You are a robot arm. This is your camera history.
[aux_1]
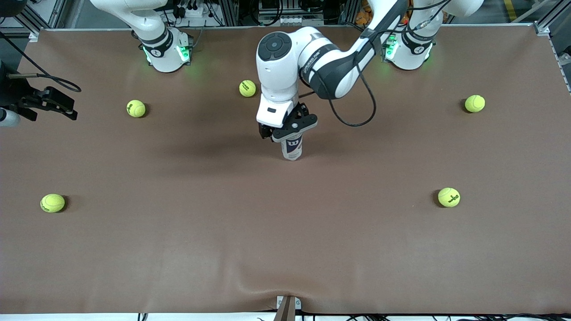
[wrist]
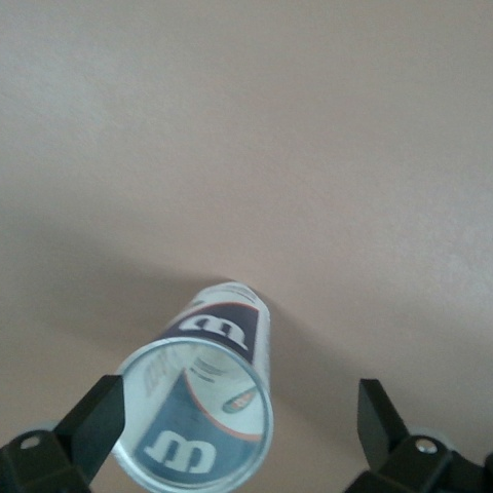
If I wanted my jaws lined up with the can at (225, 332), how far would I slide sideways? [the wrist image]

Left by 0.5 inches

